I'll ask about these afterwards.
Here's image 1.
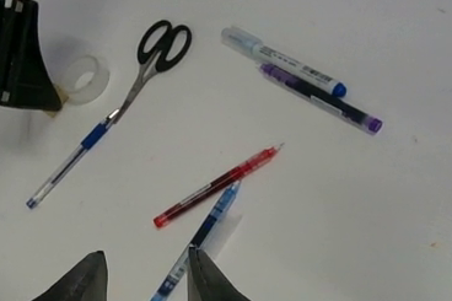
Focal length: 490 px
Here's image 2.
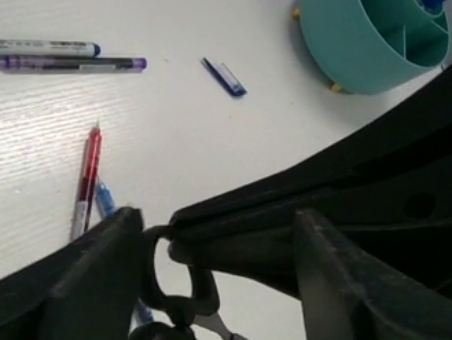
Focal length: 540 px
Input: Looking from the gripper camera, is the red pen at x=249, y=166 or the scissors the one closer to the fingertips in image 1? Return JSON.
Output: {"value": "red pen"}
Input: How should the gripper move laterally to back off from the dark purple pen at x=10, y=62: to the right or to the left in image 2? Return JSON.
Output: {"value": "right"}
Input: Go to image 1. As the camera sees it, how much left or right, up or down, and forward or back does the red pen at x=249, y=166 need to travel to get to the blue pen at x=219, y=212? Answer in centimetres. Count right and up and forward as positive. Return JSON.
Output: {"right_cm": -2.4, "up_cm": -3.6, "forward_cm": -0.1}
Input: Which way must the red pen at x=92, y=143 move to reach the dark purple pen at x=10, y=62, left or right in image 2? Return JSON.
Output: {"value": "left"}
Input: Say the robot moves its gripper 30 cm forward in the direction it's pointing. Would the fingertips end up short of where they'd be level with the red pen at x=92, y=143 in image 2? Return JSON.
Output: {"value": false}
